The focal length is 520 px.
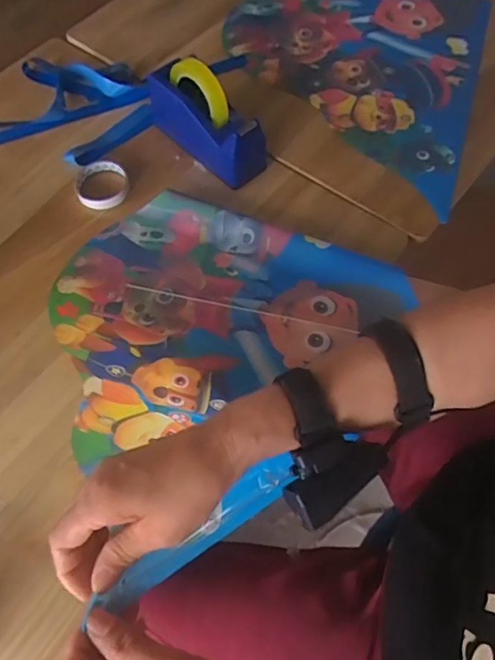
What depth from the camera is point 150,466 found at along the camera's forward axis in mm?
325

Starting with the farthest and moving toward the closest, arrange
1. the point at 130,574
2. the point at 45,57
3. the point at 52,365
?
the point at 45,57, the point at 52,365, the point at 130,574

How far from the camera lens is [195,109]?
77.6 cm

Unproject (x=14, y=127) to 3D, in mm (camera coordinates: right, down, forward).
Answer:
(-407, -354, 894)

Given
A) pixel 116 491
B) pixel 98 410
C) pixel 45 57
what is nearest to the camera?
pixel 116 491

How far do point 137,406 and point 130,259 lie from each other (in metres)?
0.259

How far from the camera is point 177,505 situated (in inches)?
12.50

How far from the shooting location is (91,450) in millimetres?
495

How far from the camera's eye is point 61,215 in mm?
786

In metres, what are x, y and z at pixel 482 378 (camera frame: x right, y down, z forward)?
(0.161, 0.033, 0.358)

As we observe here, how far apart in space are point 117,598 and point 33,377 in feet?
1.298

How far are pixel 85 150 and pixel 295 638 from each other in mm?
759

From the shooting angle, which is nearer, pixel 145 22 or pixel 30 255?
pixel 30 255

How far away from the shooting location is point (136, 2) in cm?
101.8

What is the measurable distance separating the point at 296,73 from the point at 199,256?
0.440m

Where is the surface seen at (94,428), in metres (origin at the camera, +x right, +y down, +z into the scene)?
(-0.156, 0.101, 0.527)

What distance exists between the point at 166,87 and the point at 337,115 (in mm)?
300

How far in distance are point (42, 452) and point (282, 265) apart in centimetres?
40.0

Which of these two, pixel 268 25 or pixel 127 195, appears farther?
pixel 268 25

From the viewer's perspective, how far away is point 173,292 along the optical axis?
28.32 inches

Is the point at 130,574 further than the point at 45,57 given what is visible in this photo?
No

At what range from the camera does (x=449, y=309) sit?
14.09 inches

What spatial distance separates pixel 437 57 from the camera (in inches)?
38.57
